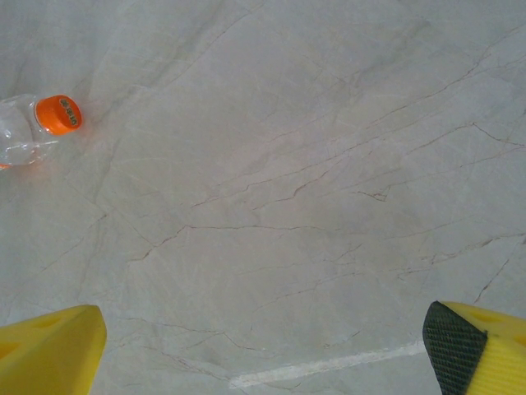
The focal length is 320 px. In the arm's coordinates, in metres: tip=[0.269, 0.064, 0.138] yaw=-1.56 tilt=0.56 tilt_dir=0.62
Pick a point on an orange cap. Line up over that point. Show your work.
Orange cap: at (62, 113)
Going straight down, the gripper lands at: (329, 249)
Error right in the image ≈ -0.209 m
Error up in the image ≈ 0.104 m
Image right, in the arm's axes = (cos(yaw), sin(yaw)) = (cos(-1.56), sin(-1.56)) = (0.011, -1.000)
Image up, in the arm's axes = (-sin(yaw), cos(yaw)) = (1.000, 0.011)
Move = error right × image right + error up × image up = -0.209 × (0.011, -1.000) + 0.104 × (1.000, 0.011) = (0.102, 0.210) m
Target = tip + move = (0.269, 0.064) + (0.102, 0.210) = (0.371, 0.274) m
Length of the move = √(0.102² + 0.210²) = 0.233 m
Already lined up (within 0.02 m)? 0.233 ≥ 0.02, so no
